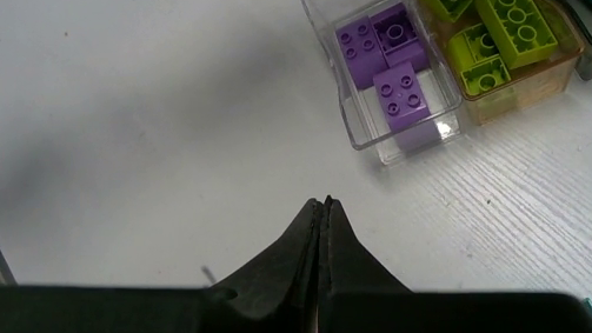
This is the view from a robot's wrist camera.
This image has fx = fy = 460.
[request] How much jaw opening does the purple brick seen at <358, 40> require, in millimeters? Number only.
[reply] 30
[request] Where along the depth axis is the purple brick seen at <358, 40>, counting from the camera, in millimeters? Number only.
[reply] 390
[request] I'm curious how long the purple brick seen at <358, 40> is. (Unit: millimeters) Number only.
[reply] 55
